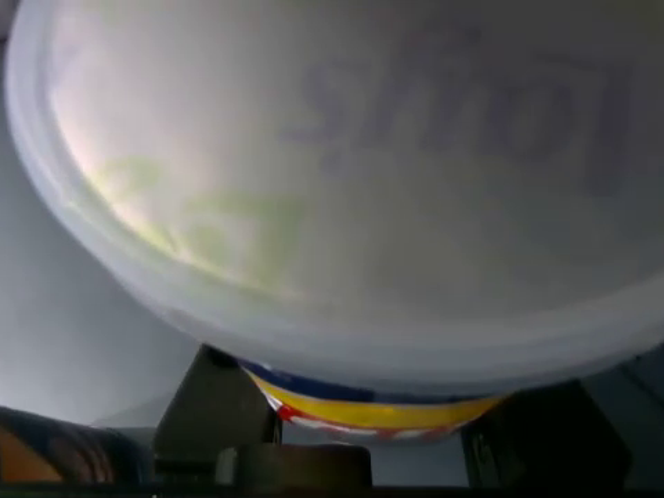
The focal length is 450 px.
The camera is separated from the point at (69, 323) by 0.255 metres.
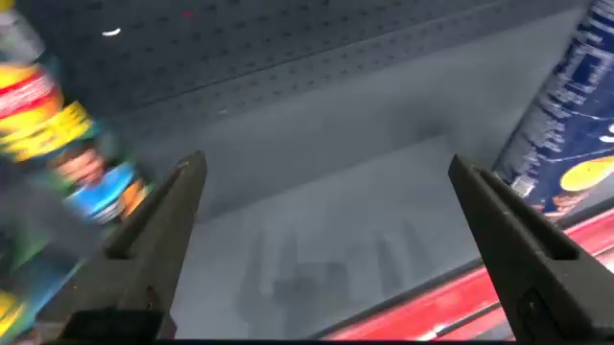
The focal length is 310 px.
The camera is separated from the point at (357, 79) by 0.451 metres.
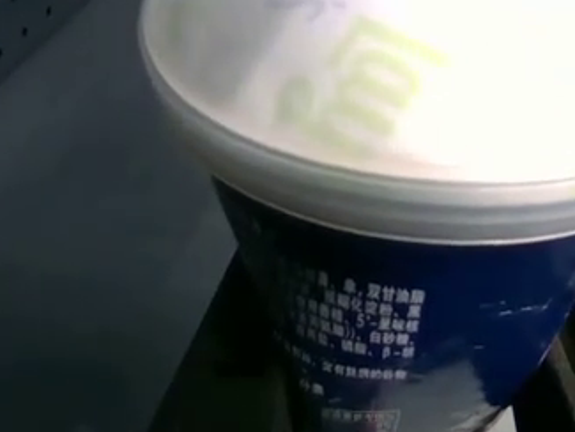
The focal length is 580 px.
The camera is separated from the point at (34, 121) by 0.351 metres.
